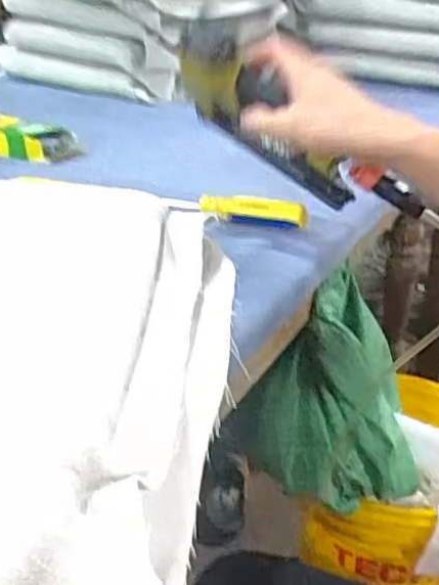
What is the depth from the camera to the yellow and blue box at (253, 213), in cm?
62.4
